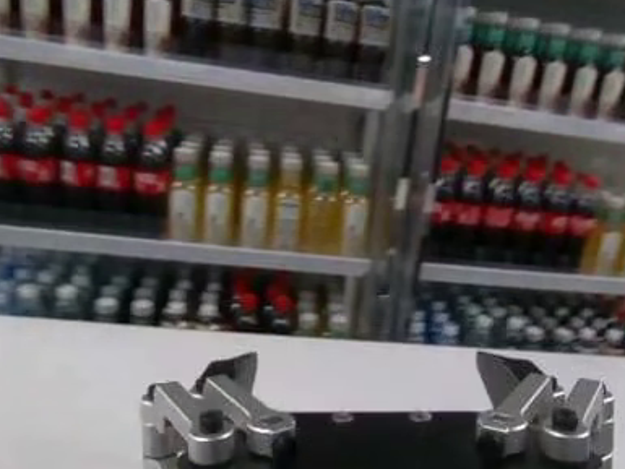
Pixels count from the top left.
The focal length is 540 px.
From the camera, how far is point (x=280, y=130) (cm)? Roughly is fine. Answer in JSON.
=> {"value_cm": 142}
From the camera, how far is point (x=310, y=33) (cm)? Roughly is fine. Answer in JSON.
=> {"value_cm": 109}
From the camera, how far is point (x=161, y=124) (cm)? Roughly is fine. Answer in JSON.
=> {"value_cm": 113}
From the camera, how far is point (x=286, y=231) (cm)? Roughly is fine. Answer in JSON.
=> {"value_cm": 115}
From the camera, how far is point (x=159, y=135) (cm)? Roughly is fine. Answer in JSON.
=> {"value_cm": 110}
